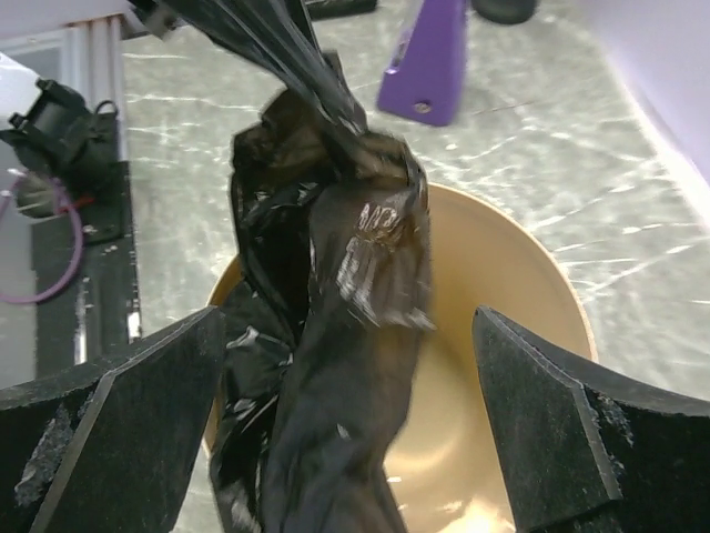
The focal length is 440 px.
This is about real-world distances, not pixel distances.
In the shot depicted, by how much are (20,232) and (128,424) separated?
0.612 m

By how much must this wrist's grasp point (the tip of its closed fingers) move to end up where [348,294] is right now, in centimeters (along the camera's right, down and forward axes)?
(0.0, -0.7, 0.8)

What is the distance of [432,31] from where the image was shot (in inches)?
19.30

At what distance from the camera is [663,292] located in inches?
20.40

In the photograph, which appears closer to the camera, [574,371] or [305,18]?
[574,371]

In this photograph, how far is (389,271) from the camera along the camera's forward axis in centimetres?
16.1

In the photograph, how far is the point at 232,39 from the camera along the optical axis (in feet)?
0.535

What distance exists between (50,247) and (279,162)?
487 millimetres

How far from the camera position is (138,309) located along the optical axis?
519 mm

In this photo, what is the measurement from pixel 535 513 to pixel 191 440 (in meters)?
0.090

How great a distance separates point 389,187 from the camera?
0.551 ft

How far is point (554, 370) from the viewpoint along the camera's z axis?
3.55 inches

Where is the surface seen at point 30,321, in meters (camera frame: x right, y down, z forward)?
(-0.395, 0.068, 0.511)

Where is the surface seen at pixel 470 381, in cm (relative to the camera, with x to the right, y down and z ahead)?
(11.7, 12.7, 47.2)

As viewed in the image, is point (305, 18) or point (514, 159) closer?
point (305, 18)

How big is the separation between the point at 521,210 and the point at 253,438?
462mm

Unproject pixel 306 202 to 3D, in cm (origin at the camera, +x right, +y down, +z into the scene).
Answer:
(-2.7, -2.9, 20.7)

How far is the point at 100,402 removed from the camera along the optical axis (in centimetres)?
8.0

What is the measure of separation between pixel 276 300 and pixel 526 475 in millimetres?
147

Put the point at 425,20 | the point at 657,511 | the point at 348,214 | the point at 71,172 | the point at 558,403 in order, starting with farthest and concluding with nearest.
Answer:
the point at 71,172
the point at 425,20
the point at 348,214
the point at 558,403
the point at 657,511

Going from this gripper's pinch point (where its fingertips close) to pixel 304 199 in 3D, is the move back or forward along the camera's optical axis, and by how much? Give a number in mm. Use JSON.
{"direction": "forward", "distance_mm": 58}

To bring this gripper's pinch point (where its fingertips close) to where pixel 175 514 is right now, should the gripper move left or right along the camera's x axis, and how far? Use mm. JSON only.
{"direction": "left", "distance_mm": 44}

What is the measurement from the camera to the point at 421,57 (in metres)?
0.521

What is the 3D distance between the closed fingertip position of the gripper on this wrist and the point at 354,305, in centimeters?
0.9

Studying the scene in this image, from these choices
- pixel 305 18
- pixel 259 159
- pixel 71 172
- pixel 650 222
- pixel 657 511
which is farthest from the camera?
pixel 650 222

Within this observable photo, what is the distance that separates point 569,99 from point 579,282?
0.921 feet

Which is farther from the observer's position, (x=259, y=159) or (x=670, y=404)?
(x=259, y=159)
